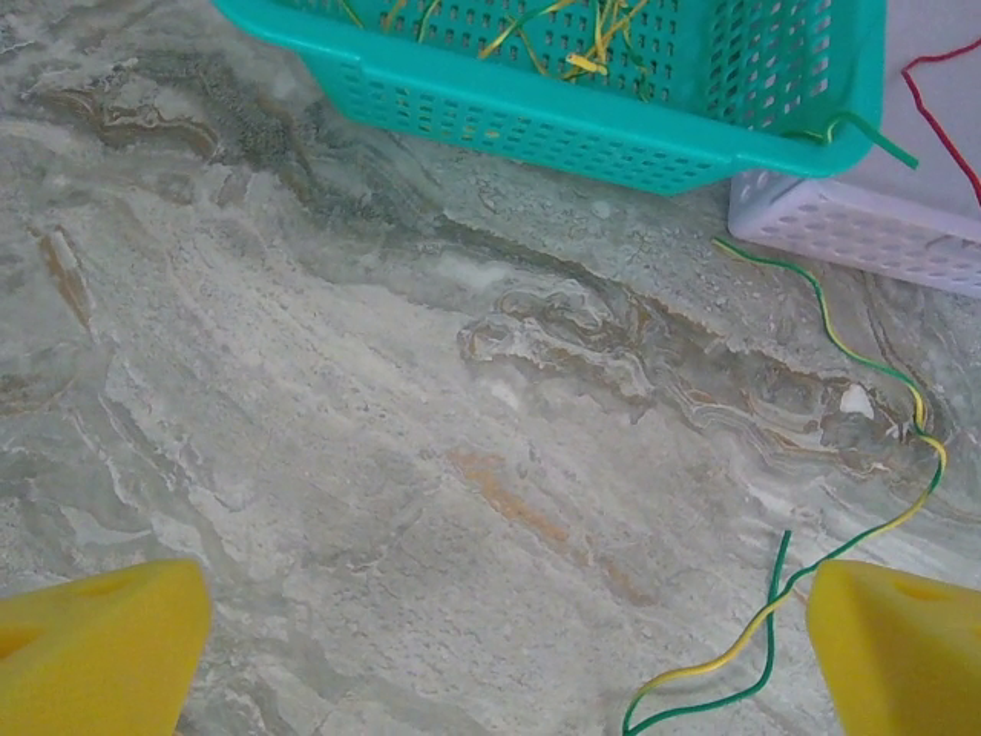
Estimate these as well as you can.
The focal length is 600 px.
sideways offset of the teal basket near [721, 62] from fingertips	11.7cm to the right
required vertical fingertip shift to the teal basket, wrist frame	8.3cm up
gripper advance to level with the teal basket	29.9cm
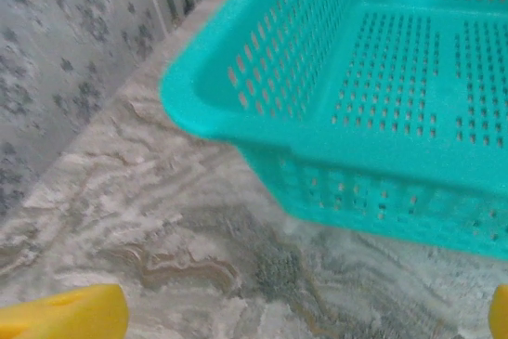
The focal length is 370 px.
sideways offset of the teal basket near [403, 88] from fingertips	7.8cm to the right
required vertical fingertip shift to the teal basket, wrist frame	0.3cm up
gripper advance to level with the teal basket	22.4cm
